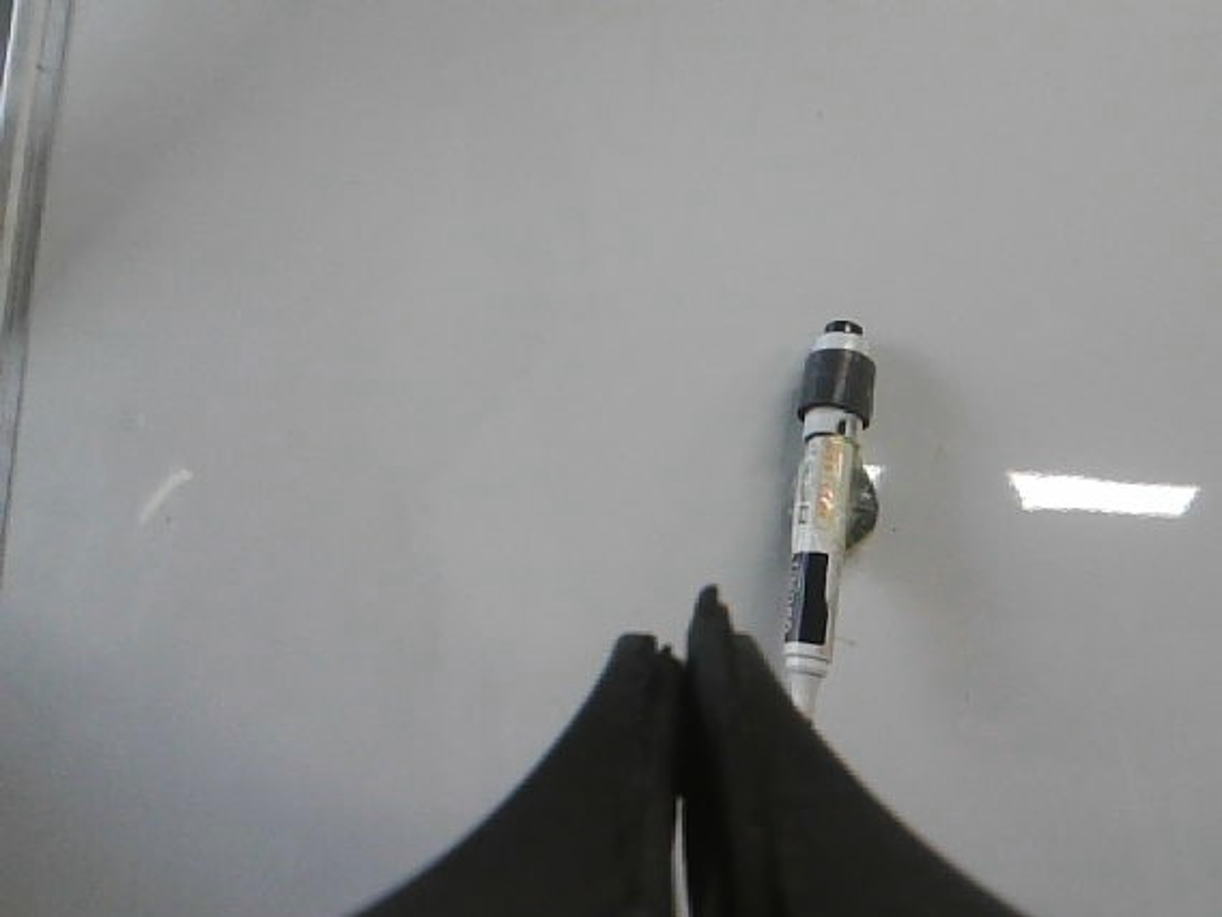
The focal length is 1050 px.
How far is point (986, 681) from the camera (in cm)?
34.9
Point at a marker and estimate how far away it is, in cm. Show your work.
Location: (840, 371)
Edges: (814, 707), (841, 320)
Apparent size = √((841 − 814)² + (707 − 320)²) = 388 px
Real size ≈ 12.6 cm
Depth = focal length × real size ÷ apparent size = 1050 × 12.6 ÷ 388 = 34.1 cm
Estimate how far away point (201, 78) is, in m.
0.392
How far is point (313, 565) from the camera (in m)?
0.370
